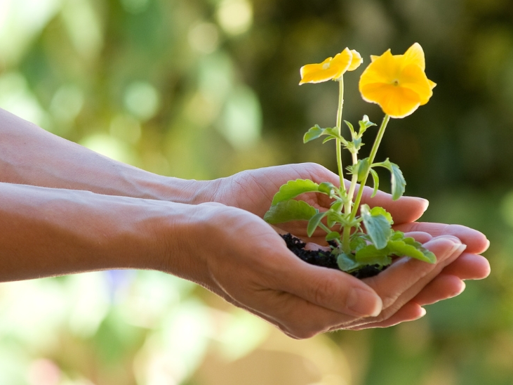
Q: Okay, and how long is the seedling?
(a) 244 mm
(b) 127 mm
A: (b) 127 mm
